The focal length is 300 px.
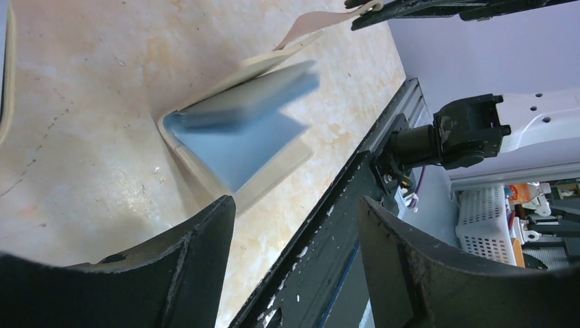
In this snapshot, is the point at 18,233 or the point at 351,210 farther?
the point at 351,210

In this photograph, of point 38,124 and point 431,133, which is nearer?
point 38,124

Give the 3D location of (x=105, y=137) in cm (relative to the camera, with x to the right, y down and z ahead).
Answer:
(-10.3, -1.5, 16.0)

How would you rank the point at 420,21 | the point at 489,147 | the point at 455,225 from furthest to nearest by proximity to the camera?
the point at 455,225, the point at 420,21, the point at 489,147

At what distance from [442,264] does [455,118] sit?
1.260ft

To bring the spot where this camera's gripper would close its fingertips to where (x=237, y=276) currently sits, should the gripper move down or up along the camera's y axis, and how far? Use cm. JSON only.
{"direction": "down", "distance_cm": 6.1}

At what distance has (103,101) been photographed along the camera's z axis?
0.531 feet

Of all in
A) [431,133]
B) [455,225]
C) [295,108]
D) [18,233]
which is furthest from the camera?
[455,225]

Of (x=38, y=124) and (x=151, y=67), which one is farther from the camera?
(x=151, y=67)

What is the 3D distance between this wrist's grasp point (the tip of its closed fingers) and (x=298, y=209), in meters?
0.131

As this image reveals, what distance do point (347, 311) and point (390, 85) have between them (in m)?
0.411

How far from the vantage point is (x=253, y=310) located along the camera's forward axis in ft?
0.711

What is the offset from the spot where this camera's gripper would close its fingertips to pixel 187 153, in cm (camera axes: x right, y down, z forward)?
(-7.1, -2.6, 4.5)

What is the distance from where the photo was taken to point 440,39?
0.652 m

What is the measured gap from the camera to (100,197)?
0.153 meters

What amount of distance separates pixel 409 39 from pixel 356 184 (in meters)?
0.480

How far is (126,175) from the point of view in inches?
6.48

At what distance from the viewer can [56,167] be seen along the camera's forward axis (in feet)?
0.461

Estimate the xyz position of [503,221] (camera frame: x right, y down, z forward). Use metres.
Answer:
(0.447, 0.122, 0.626)

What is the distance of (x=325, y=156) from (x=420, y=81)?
1.678 ft

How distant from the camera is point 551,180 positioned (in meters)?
0.679

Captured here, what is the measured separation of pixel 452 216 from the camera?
0.723 m

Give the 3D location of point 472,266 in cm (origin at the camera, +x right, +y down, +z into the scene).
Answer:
(4.0, 2.3, 6.6)

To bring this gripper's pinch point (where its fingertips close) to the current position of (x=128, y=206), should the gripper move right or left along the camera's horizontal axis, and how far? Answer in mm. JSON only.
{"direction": "left", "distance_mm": 92}

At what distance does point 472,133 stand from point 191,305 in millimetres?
395

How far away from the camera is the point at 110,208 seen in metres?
0.156
